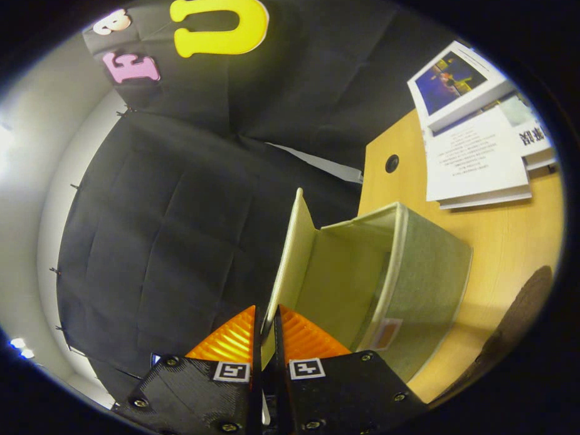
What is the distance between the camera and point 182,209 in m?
0.912

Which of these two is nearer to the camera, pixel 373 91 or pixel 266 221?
pixel 373 91

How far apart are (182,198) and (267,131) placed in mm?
551

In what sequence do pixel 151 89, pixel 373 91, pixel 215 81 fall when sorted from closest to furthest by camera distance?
1. pixel 373 91
2. pixel 215 81
3. pixel 151 89

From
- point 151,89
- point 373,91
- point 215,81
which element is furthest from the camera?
point 151,89

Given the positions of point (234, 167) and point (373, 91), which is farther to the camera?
point (234, 167)

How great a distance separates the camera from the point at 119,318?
26.82 inches

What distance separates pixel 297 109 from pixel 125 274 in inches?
46.12

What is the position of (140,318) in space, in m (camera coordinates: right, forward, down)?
(-0.752, 0.723, 0.593)

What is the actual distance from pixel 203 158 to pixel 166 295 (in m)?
0.805

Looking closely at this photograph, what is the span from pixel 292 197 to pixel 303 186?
3.12 inches

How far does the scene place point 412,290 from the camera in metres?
0.148

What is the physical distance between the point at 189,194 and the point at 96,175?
72.6cm

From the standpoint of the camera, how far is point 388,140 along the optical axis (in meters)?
0.537

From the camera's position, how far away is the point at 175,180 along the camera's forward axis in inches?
36.55

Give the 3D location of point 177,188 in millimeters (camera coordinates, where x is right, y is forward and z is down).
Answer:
(-564, 924, -176)

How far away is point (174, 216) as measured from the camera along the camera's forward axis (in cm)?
89.9

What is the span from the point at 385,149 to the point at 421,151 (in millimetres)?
184

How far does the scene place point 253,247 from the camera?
36.33 inches

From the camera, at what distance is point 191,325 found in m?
0.783

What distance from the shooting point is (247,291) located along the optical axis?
88.1 cm

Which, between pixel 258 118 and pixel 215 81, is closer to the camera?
pixel 215 81

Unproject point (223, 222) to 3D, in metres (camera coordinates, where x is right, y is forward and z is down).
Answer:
(-0.309, 0.924, 0.027)
